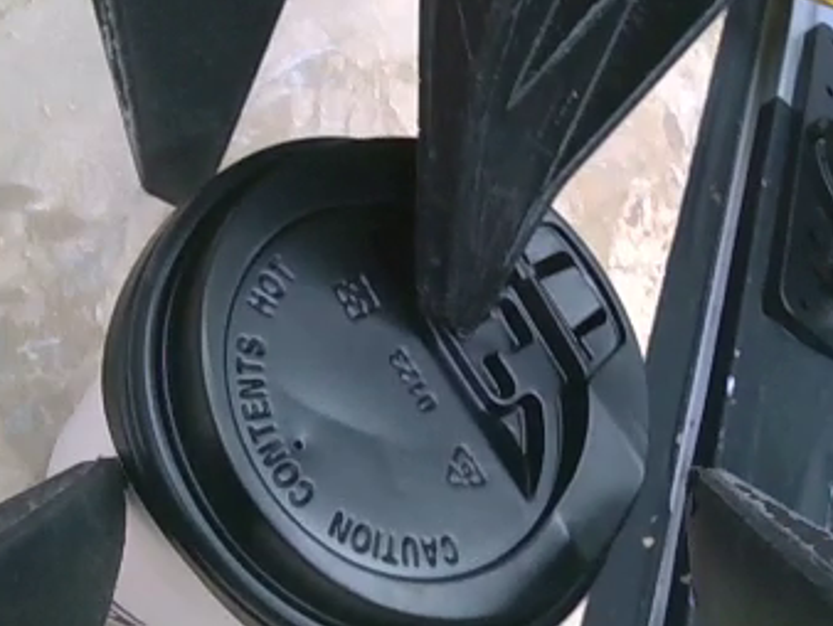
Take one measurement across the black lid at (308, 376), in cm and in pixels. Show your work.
Real size ~ 8.3 cm
Opposite edges: (129, 282), (611, 535)
Size in the image = sqrt((611 - 129)**2 + (535 - 282)**2) = 544 px
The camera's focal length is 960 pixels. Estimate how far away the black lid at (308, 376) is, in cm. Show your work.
Depth = focal length * real size / size in the image = 960 * 8.3 / 544 = 14.6 cm
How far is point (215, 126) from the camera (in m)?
0.184
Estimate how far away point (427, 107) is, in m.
0.131
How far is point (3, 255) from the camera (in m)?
0.234
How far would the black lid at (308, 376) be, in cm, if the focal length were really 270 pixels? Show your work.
Depth = focal length * real size / size in the image = 270 * 8.3 / 544 = 4.1 cm
